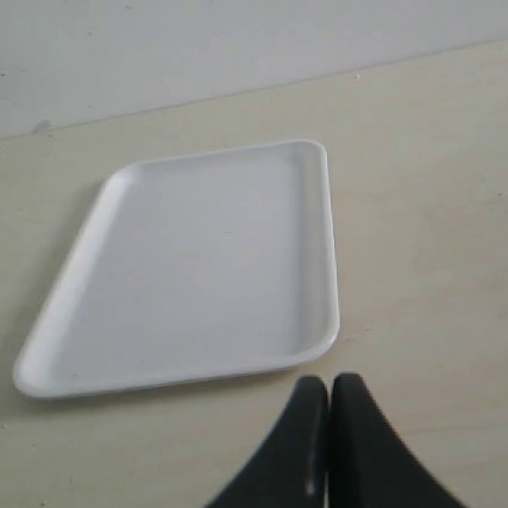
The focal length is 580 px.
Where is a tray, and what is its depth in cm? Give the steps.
Location: (198, 274)
Endpoints: (55, 285), (333, 249)
Span in the image = √((333 - 55)² + (285 - 249)²) = 280 px
Actual span ≈ 19.4 cm
Depth = focal length · actual span / span in the image = 580 · 19.4 / 280 = 40.2 cm
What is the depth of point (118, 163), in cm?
55.1
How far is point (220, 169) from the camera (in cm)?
51.6
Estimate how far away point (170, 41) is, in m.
0.603
